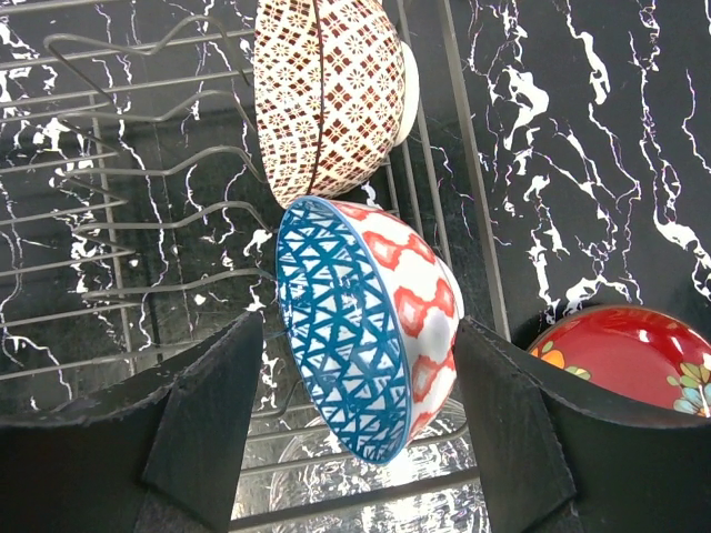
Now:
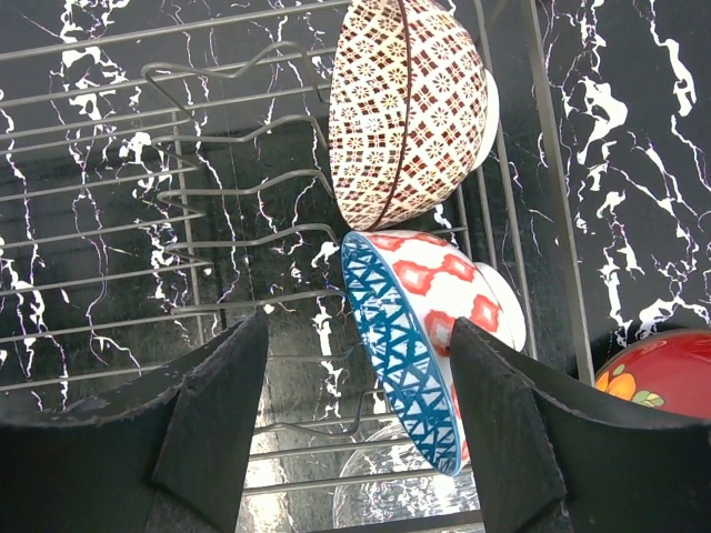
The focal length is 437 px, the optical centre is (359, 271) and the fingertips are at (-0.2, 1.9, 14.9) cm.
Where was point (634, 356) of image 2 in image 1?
[559, 333]
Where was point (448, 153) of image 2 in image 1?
[369, 118]
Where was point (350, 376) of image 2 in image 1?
[286, 366]
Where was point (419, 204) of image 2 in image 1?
[347, 174]
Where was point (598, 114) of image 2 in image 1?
[522, 102]
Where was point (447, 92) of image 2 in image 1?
[360, 54]
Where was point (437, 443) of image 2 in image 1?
[359, 431]
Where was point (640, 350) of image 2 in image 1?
[565, 326]
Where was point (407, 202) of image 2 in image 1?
[334, 171]
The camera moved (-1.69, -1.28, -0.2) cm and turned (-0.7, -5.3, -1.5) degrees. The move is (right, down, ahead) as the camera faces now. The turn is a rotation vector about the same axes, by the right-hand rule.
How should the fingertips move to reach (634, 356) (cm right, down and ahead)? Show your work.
Same point in image 1: (559, 333)
Lens distortion: small
Without the rotation = (559, 333) rotated by (0.7, 5.3, 1.5) degrees = (608, 336)
Shift in x = 608 - 634 = -26 px
Pixels from centre = 608 - 359 = 249 px
Depth = (focal length * move right - pixels from centre * move ahead) / shift = (437 * (-1.69) - 249 * (-0.2)) / (-26) = (-738.53 - (-49.8)) / (-26) = -688.73 / (-26) = 26.5 cm
Right of the camera ≈ 16.9 cm
Down from the camera ≈ 5.2 cm
Offset = (right, down, depth) - fingertips = (16.9, 5.2, 26.5) - (-0.2, 1.9, 14.9) = (17.1, 3.3, 11.6) cm
Between the fingers? no
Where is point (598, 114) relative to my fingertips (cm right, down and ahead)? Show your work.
Same point in image 1: (522, 102)
Lens distortion: small, but the point shifts too little to triangulate reliably
Depth ≈ 28.7 cm
Right of the camera ≈ 15.9 cm
Down from the camera ≈ -10.4 cm
Offset = (right, down, depth) - fingertips = (15.9, -10.4, 28.7) - (-0.2, 1.9, 14.9) = (16.1, -12.3, 13.8) cm
Between the fingers? no
